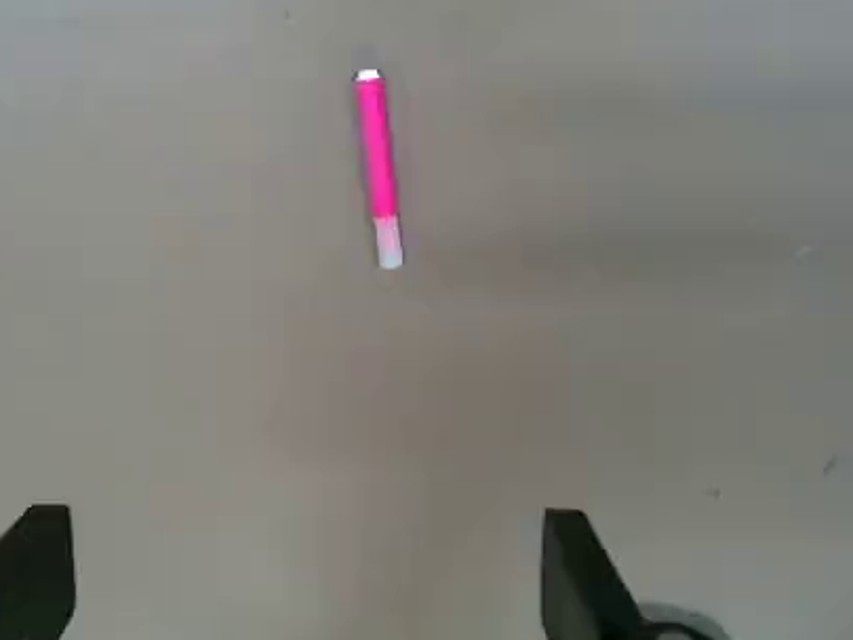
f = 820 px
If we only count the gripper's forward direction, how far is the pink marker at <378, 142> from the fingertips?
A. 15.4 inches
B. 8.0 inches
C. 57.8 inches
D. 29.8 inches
A.
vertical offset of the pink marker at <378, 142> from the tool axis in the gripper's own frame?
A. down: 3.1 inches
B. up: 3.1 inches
B.
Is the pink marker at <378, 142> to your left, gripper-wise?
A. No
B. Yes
A.
